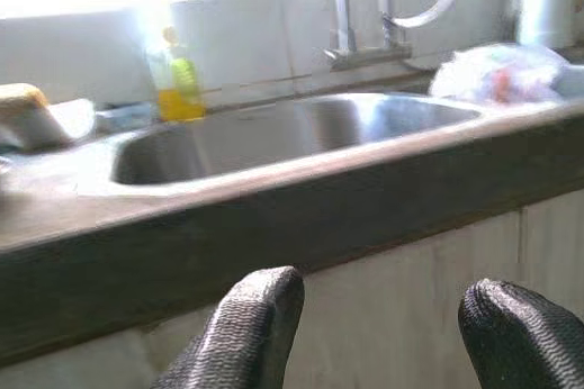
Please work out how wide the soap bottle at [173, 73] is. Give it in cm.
7.1 cm.
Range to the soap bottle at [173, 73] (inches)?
29.4 in.
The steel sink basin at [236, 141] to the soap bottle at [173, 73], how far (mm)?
148 mm.
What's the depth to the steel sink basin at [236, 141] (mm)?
823 mm.
